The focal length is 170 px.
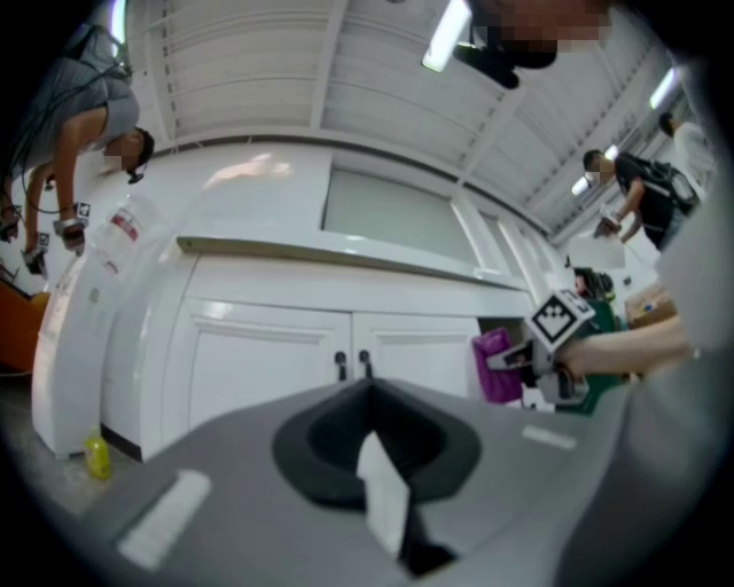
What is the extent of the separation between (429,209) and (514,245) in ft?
5.023

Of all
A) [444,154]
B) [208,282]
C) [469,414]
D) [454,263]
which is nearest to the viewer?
[469,414]

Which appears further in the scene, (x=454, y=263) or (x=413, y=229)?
(x=413, y=229)

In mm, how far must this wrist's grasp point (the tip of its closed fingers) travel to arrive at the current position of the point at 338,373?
150

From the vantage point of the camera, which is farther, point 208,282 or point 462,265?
point 462,265

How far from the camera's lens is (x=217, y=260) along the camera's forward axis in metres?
0.249

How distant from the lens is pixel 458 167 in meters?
1.856

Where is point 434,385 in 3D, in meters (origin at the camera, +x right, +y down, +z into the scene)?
(0.116, 0.162, 0.272)

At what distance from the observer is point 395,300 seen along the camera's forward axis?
32.0cm

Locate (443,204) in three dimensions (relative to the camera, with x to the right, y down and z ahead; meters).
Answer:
(0.966, -1.159, 1.976)

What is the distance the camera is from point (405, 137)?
1612mm

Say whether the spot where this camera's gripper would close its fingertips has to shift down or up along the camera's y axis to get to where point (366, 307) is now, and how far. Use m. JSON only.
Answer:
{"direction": "up", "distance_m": 0.030}

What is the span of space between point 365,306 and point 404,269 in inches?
4.72

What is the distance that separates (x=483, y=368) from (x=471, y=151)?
2.689 metres

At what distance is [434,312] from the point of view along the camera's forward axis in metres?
0.336

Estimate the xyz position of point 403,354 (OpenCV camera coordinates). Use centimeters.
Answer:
(5.9, 10.4, 28.3)

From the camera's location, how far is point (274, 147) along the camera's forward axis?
1361 millimetres

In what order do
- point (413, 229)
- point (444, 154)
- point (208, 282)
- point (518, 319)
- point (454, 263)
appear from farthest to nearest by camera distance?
point (444, 154) → point (413, 229) → point (518, 319) → point (454, 263) → point (208, 282)

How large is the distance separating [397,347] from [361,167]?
211.7 cm

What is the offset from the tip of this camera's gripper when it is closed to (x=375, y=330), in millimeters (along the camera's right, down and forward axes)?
(4, 8, 174)

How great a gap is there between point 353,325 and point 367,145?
2134 mm

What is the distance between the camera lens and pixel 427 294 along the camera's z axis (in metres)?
0.351

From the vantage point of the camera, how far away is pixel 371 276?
328mm

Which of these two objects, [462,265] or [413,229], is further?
[413,229]

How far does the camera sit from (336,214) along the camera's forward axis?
4.364 ft

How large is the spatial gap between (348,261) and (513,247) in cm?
290.9

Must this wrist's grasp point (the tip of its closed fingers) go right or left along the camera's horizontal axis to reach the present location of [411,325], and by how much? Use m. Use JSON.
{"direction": "right", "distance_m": 0.070}
